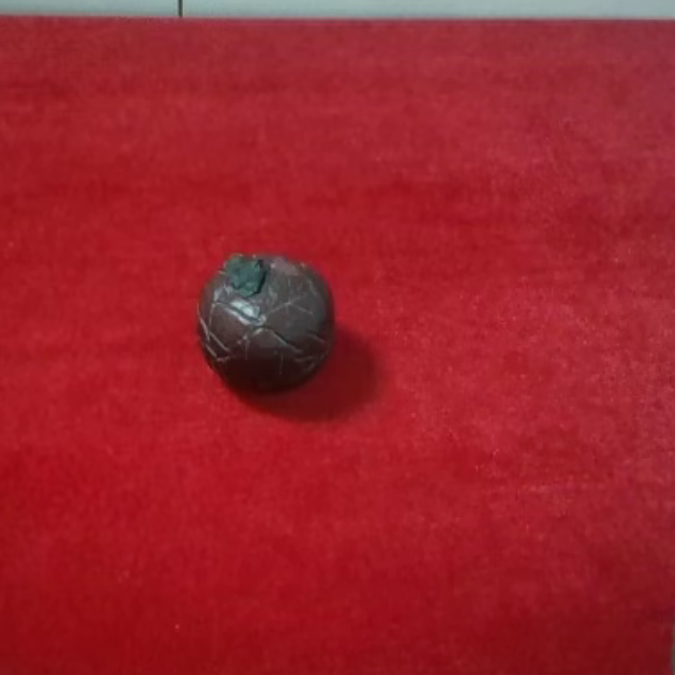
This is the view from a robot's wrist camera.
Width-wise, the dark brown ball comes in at 55 millimetres.
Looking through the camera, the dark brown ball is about 435 millimetres away.
